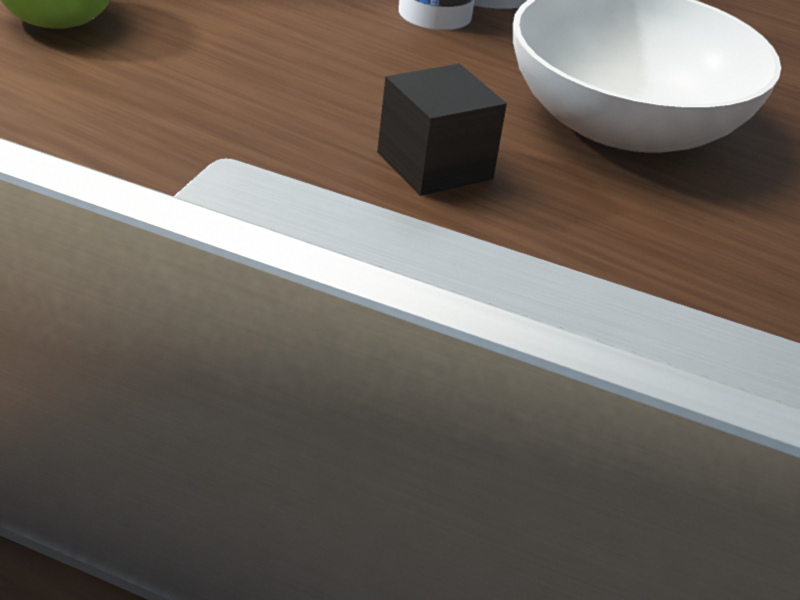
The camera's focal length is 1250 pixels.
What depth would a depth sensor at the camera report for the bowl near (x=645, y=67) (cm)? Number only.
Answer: 72.8
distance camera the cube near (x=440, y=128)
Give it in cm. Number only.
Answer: 59.4
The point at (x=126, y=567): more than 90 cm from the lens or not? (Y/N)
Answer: N.
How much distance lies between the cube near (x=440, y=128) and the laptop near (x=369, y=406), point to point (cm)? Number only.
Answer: 38.3
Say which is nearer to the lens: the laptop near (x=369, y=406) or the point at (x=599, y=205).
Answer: laptop near (x=369, y=406)
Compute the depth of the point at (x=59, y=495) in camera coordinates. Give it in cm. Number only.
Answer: 35.4
